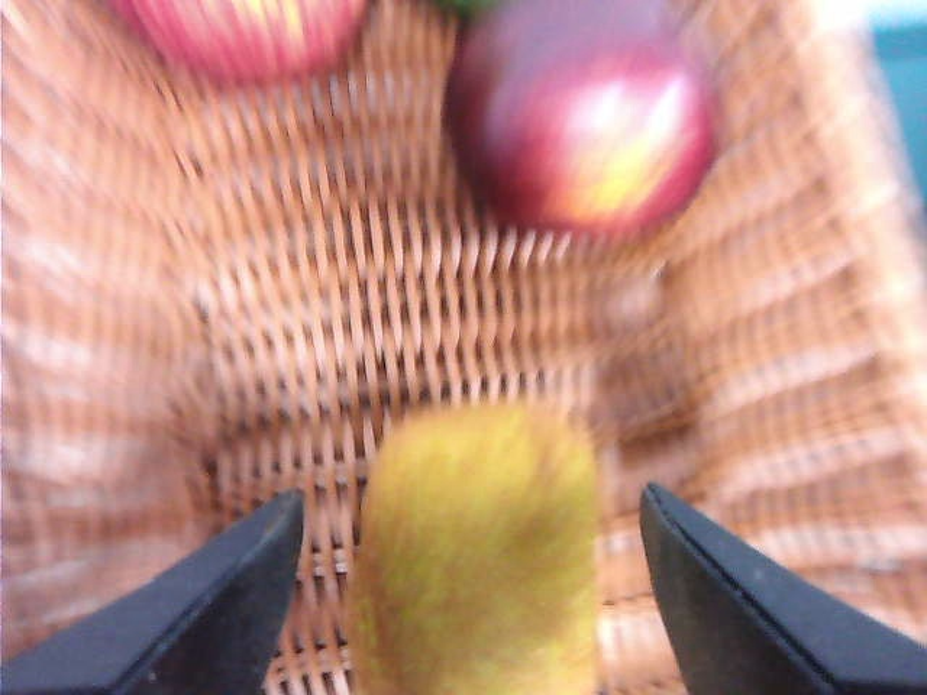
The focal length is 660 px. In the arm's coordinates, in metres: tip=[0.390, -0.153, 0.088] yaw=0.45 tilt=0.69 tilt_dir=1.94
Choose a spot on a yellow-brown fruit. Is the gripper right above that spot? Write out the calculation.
Yellow-brown fruit: pixel (478, 550)
Where the gripper would land: (478, 508)
Offset right in the image ≈ 0.000 m
Offset up in the image ≈ -0.008 m
Image right, in the arm's axes = (cos(yaw), sin(yaw)) = (cos(0.45), sin(0.45)) = (0.900, 0.435)
Image up, in the arm's axes = (-sin(yaw), cos(yaw)) = (-0.435, 0.900)
Move = offset right * image right + offset up * image up = 0.000 * (0.900, 0.435) + (-0.008) * (-0.435, 0.900) = (0.003, -0.007) m
Target = tip + move = (0.390, -0.153) + (0.003, -0.007) = (0.393, -0.160) m
Length of the move = sqrt(0.003^2 + (-0.007)^2) = 0.008 m
Lined up (within 0.02 m)? 0.008 < 0.02, so yes
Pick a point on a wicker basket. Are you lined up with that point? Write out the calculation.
Wicker basket: pixel (291, 320)
Where the gripper would land: (478, 508)
Offset right in the image ≈ -0.049 m
Offset up in the image ≈ 0.056 m
Image right, in the arm's axes = (cos(yaw), sin(yaw)) = (cos(0.45), sin(0.45)) = (0.900, 0.435)
Image up, in the arm's axes = (-sin(yaw), cos(yaw)) = (-0.435, 0.900)
Move = offset right * image right + offset up * image up = -0.049 * (0.900, 0.435) + 0.056 * (-0.435, 0.900) = (-0.068, 0.029) m
Target = tip + move = (0.390, -0.153) + (-0.068, 0.029) = (0.322, -0.124) m
Length of the move = sqrt((-0.068)^2 + 0.029^2) = 0.074 m
Lined up (within 0.02 m)? 0.074 >= 0.02, so no
